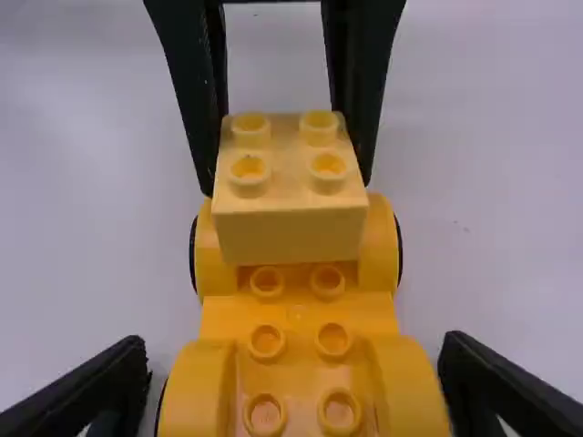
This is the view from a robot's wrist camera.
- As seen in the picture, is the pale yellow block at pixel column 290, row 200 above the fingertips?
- Yes.
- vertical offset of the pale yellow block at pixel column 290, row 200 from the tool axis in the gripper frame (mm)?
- Up 44 millimetres.
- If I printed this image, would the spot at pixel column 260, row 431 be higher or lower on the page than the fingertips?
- Lower.
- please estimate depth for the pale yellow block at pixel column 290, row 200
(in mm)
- ~74 millimetres.
